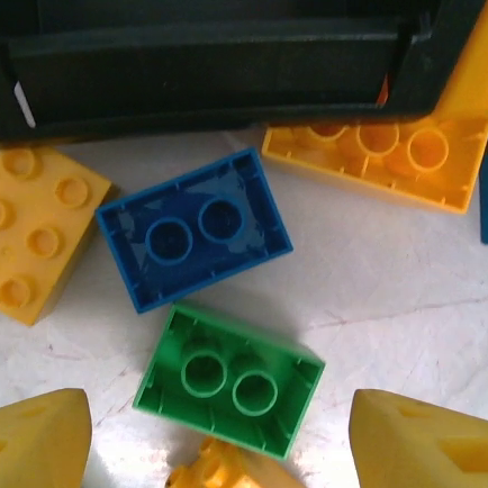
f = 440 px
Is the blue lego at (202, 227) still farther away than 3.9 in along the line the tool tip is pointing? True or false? false
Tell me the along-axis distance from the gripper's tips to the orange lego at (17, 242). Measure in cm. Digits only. 4.3
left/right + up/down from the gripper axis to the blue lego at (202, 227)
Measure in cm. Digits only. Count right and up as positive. -0.5, 2.2
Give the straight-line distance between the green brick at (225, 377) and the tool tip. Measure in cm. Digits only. 3.4
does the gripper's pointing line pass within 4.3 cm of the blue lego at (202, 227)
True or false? true
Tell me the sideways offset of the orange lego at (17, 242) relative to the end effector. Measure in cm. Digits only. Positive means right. -5.6
